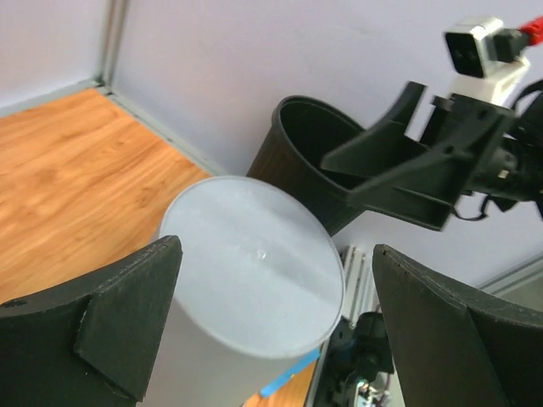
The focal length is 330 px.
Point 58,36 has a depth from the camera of 62 centimeters.
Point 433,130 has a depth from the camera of 31 centimeters.
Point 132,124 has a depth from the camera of 73 centimeters.
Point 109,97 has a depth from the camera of 78 centimeters.
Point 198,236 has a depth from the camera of 29 centimeters.
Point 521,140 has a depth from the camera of 30 centimeters.
